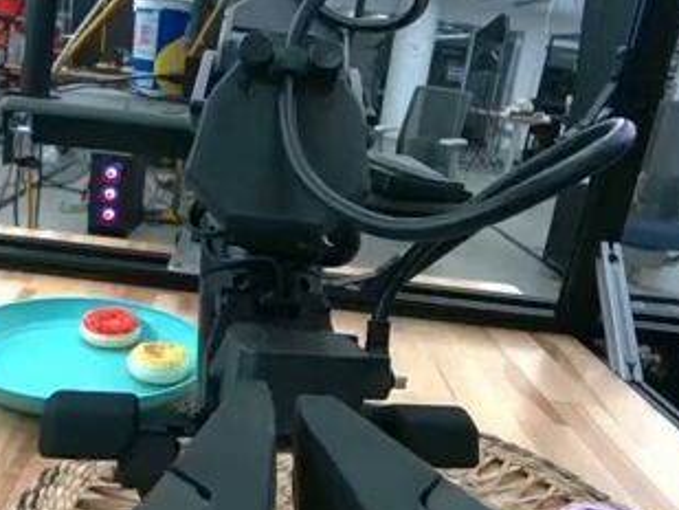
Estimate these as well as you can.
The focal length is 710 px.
### What's the camera depth reading for point (363, 449)?
8.2 centimeters

### depth from camera for point (154, 267)
61.2 centimeters

### What's the range from the camera to point (605, 256)?
69.2 centimeters

### Need the farther of point (3, 480) and point (12, 339) from the camera.
point (12, 339)

### Distance to point (38, 132) exceeds distance to point (67, 304) by how much?
20.7 centimeters

